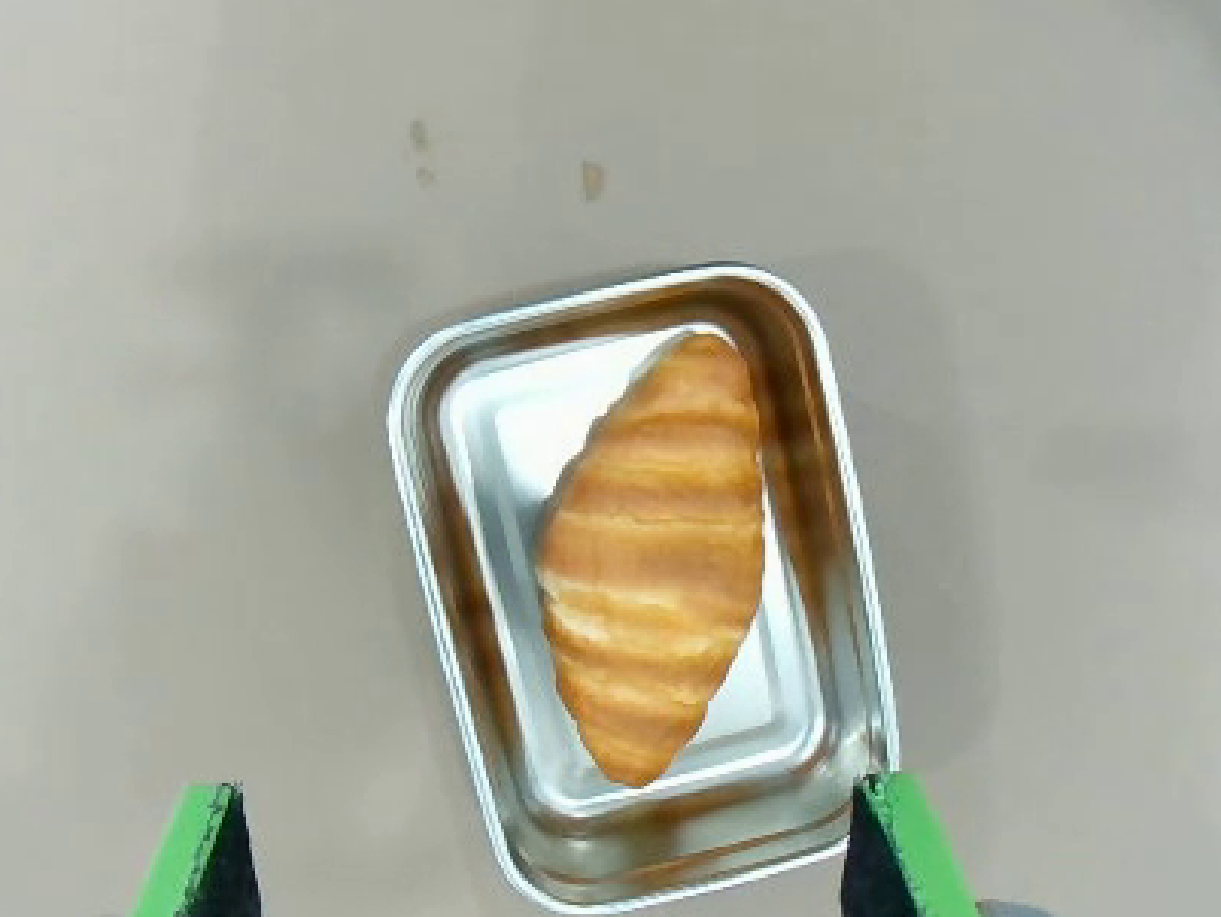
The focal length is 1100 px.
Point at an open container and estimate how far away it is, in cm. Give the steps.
Location: (794, 803)
Opposite edges: (585, 293), (719, 888)
Span in the image = sqrt((719 - 585)^2 + (888 - 293)^2) = 610 px
True span ≈ 20.4 cm
Depth = focal length * true span / span in the image = 1100 * 20.4 / 610 = 36.8 cm
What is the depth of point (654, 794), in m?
0.37
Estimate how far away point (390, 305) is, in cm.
35.2
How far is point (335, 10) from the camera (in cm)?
33.9
